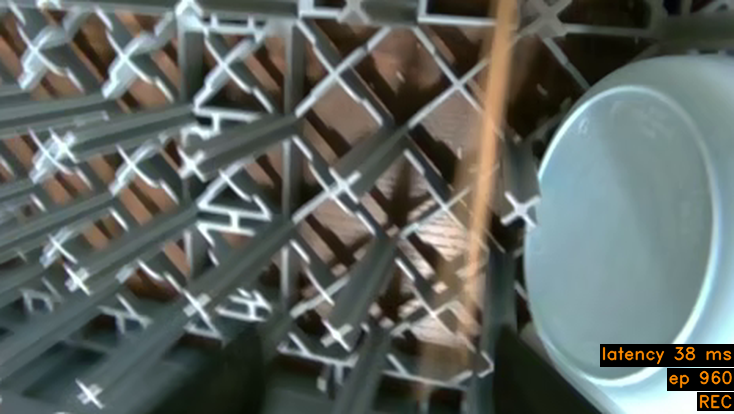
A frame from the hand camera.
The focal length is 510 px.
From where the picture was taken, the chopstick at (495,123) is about 8.5 in away.
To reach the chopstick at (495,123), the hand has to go right.
